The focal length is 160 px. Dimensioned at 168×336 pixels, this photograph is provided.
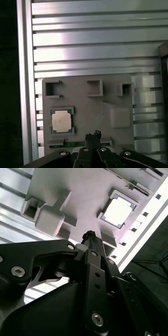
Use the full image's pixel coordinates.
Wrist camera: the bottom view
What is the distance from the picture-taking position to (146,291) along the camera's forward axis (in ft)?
0.367

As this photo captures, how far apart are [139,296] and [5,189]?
31.8 cm

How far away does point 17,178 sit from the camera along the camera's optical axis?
11.57 inches

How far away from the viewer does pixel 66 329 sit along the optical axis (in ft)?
0.206

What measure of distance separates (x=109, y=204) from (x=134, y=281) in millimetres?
211

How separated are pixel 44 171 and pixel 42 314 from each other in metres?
0.283

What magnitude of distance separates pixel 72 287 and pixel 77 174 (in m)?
0.253

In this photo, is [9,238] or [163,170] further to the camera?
[9,238]

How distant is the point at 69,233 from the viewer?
0.339m

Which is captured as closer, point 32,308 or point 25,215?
point 32,308

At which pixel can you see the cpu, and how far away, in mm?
(118, 212), 301 mm

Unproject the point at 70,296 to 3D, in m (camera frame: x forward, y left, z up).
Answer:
(0.080, 0.007, -0.023)

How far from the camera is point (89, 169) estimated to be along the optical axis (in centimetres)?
27.7

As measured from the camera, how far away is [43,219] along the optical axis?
18.2 centimetres

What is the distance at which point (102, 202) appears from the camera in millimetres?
308

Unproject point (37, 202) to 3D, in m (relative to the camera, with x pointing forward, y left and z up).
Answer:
(0.302, 0.091, 0.097)

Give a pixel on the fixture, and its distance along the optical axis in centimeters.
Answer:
(74, 182), 29.0 centimeters

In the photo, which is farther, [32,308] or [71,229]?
[71,229]

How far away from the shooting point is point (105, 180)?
0.286 m
